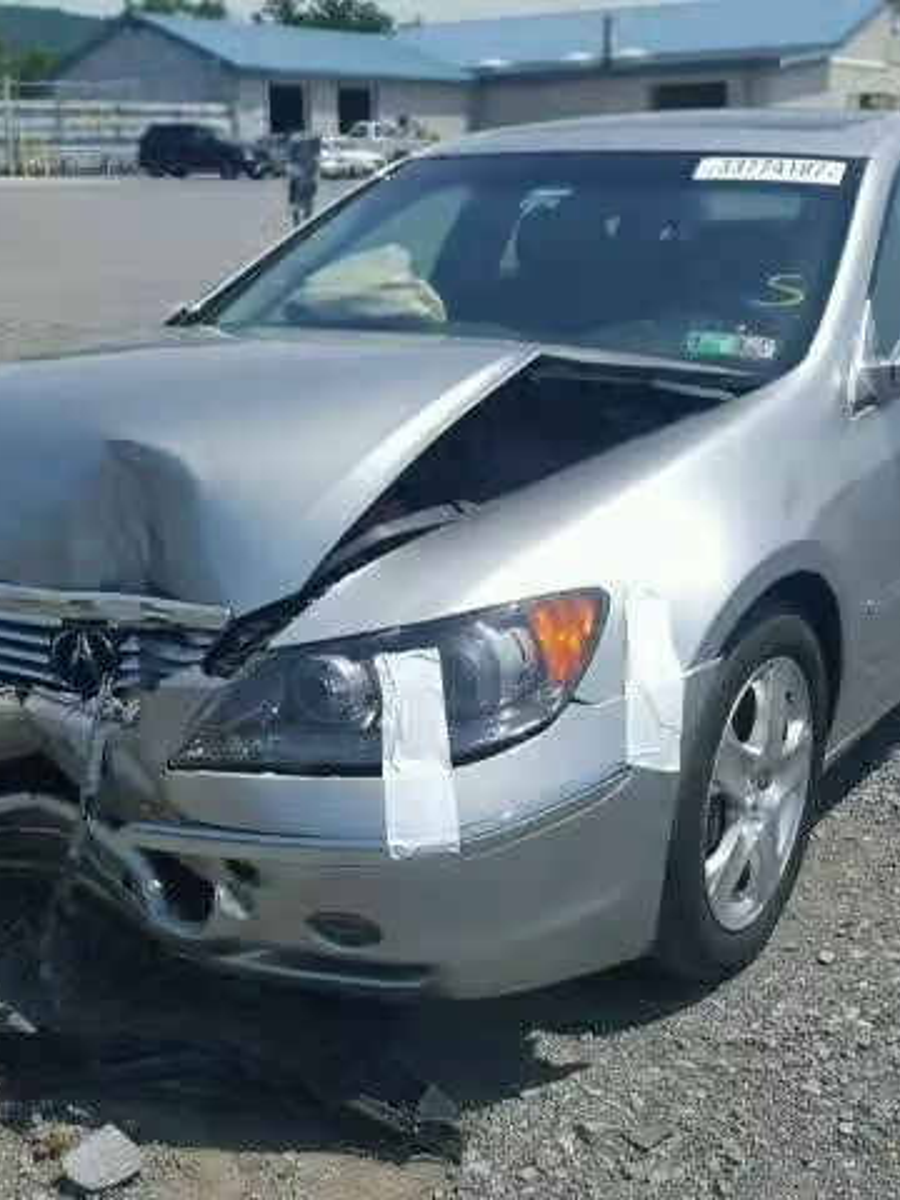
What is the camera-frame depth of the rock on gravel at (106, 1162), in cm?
278.3
